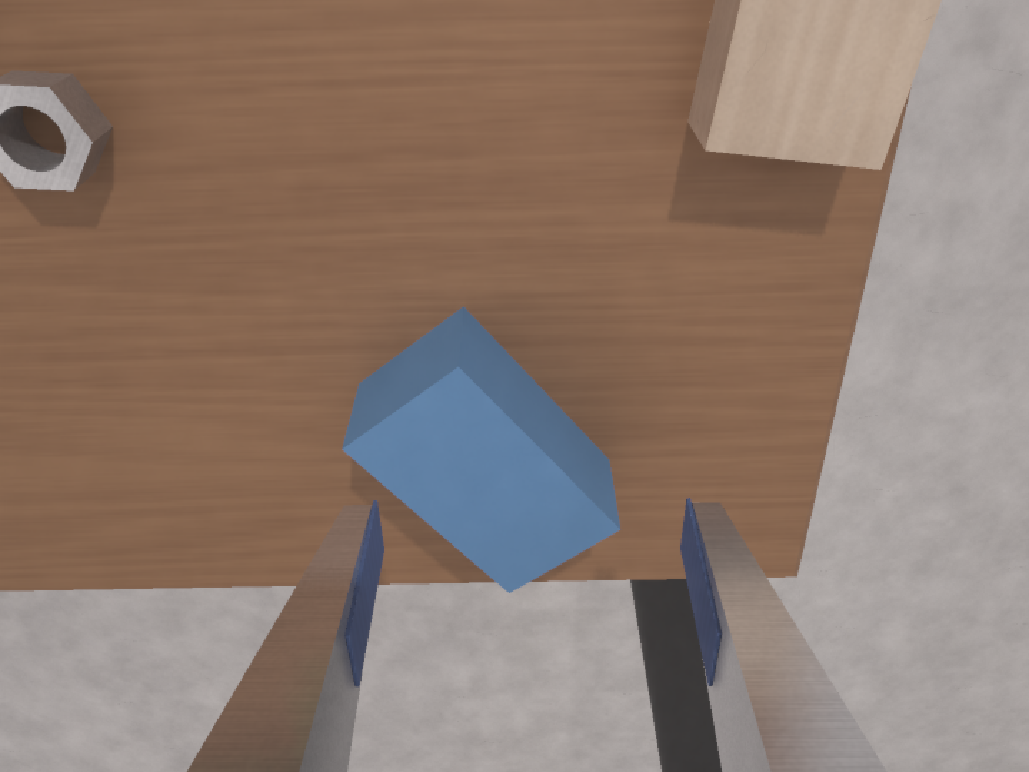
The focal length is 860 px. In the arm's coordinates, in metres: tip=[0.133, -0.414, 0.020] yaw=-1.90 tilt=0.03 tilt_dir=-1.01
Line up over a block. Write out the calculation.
Block: pixel (482, 453)
Spot straight below the gripper: (525, 362)
Offset right in the picture ≈ -0.010 m
Offset up in the picture ≈ -0.007 m
Picture right, in the arm's axes = (cos(yaw), sin(yaw)) = (cos(-1.90), sin(-1.90)) = (-0.323, -0.946)
Picture up, in the arm's axes = (-sin(yaw), cos(yaw)) = (0.946, -0.323)
Move = offset right · picture right + offset up · picture up = -0.010 · (-0.323, -0.946) + (-0.007) · (0.946, -0.323) = (-0.003, 0.012) m
New position = tip + move = (0.133, -0.414) + (-0.003, 0.012) = (0.130, -0.402) m
Length of the move = √((-0.003)² + 0.012²) = 0.012 m
Lined up to begin with (within 0.02 m)? 0.012 < 0.02, so yes
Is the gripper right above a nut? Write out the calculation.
Nut: pixel (73, 120)
Spot straight below the gripper: (525, 362)
Offset right in the picture ≈ -0.083 m
Offset up in the picture ≈ 0.059 m
Picture right, in the arm's axes = (cos(yaw), sin(yaw)) = (cos(-1.90), sin(-1.90)) = (-0.323, -0.946)
Picture up, in the arm's axes = (-sin(yaw), cos(yaw)) = (0.946, -0.323)
Move = offset right · picture right + offset up · picture up = -0.083 · (-0.323, -0.946) + 0.059 · (0.946, -0.323) = (0.083, 0.059) m
New position = tip + move = (0.133, -0.414) + (0.083, 0.059) = (0.216, -0.355) m
Length of the move = √(0.083² + 0.059²) = 0.102 m
Lined up (within 0.02 m)? 0.102 ≥ 0.02, so no
